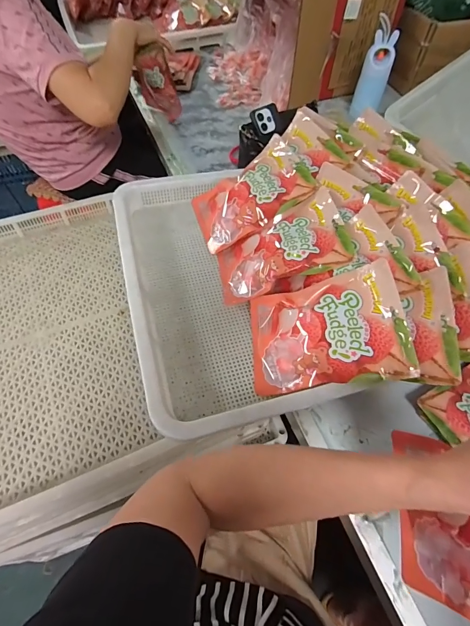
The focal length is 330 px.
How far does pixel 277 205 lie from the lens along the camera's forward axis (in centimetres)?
58.3

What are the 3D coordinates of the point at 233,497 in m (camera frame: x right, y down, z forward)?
(-0.001, 0.150, 0.270)

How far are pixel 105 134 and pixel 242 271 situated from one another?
2.342 ft

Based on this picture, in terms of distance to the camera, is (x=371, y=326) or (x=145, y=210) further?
(x=145, y=210)

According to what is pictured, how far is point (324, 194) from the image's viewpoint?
0.56m

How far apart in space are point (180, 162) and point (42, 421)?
713 mm

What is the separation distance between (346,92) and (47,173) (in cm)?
96.5

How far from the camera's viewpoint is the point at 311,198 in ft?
1.87

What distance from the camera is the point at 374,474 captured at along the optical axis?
25.3cm

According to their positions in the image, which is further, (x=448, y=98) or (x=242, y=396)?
(x=448, y=98)

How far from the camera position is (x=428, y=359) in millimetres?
420

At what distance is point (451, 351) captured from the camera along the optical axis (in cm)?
41.3

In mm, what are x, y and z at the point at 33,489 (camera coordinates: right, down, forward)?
(-276, 242, 456)

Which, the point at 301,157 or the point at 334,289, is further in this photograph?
the point at 301,157

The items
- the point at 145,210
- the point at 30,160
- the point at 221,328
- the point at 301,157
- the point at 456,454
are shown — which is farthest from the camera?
the point at 30,160

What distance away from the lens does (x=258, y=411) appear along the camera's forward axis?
1.424 ft

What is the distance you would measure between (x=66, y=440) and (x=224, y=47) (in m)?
1.44

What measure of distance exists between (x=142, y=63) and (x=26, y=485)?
0.93 metres

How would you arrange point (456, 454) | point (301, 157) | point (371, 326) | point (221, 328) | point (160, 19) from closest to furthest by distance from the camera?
1. point (456, 454)
2. point (371, 326)
3. point (221, 328)
4. point (301, 157)
5. point (160, 19)

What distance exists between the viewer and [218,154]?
0.92 meters

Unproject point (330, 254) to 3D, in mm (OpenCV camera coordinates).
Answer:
(145, -90, 506)

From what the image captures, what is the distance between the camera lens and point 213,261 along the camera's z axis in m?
0.61

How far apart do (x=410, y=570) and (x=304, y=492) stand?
18.3cm
